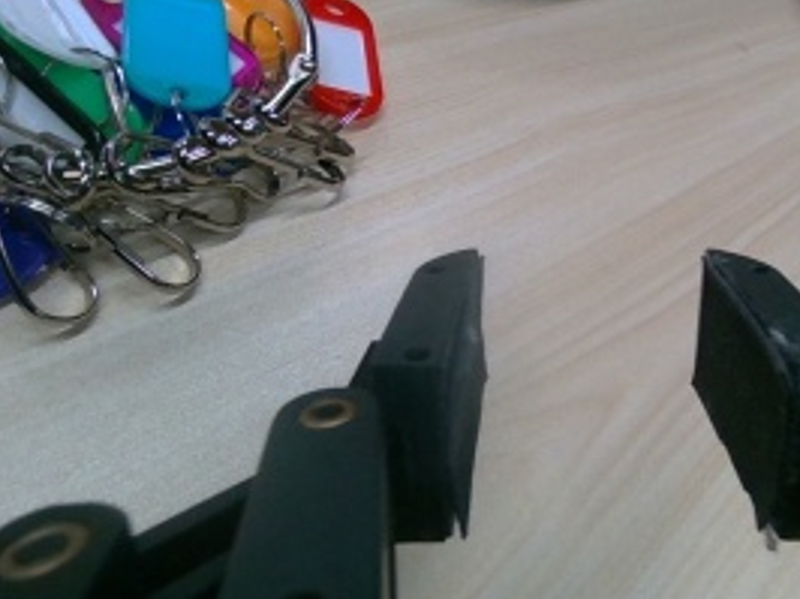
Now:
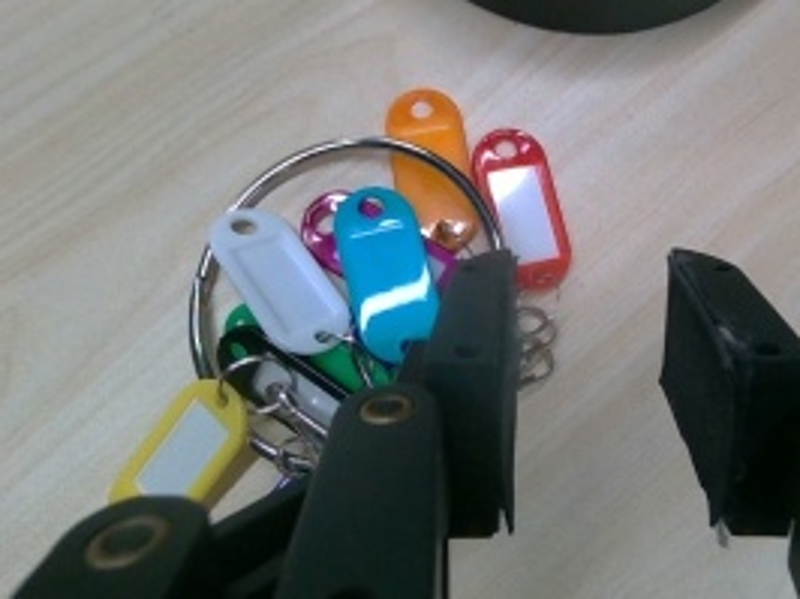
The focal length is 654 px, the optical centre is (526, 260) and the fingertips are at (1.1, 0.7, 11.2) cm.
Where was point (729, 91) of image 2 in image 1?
[545, 44]
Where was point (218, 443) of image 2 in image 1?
out of view
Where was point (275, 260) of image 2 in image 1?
out of view
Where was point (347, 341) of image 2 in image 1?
[105, 68]
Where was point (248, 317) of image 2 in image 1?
out of view
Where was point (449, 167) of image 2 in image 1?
out of view
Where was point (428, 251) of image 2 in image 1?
[231, 46]
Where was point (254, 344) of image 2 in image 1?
out of view
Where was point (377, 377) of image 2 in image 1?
[131, 118]
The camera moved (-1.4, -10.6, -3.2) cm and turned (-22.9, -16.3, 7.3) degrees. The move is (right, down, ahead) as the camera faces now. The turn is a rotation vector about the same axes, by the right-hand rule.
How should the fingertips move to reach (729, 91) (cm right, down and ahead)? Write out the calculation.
Match in image 1: (545, 44)
Lens distortion: small
Without the rotation = (545, 44) rotated by (22.9, 16.3, -7.3) degrees = (714, -352)
Shift in y = -352 - 91 = -443 px
Pixels from centre = -352 - 260 = -612 px
Depth = (focal length · move down - pixels from centre · move ahead) / shift = (654 · (-10.6) - (-612) · (-3.2)) / (-443) = (-6932.4 - 1958.4) / (-443) = -8890.8 / (-443) = 20.1 cm
Right of the camera = (x - centre x) · depth / focal length = (729 - 526) · 20.1 / 654 = 6.2 cm
Down from the camera = (y - centre y) · depth / focal length = (91 - 260) · 20.1 / 654 = -5.2 cm
Offset = (right, down, depth) - fingertips = (6.2, -5.2, 20.1) - (1.1, 0.7, 11.2) = (5.1, -5.9, 8.9) cm
Between the fingers? no
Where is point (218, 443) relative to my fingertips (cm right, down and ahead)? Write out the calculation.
Match in image 1: out of view, so can't triangulate
Depth ≈ 16.1 cm
Right of the camera ≈ -7.7 cm
Down from the camera ≈ 4.6 cm
Offset = (right, down, depth) - fingertips = (-7.7, 4.6, 16.1) - (1.1, 0.7, 11.2) = (-8.8, 3.9, 4.9) cm
Between the fingers? no
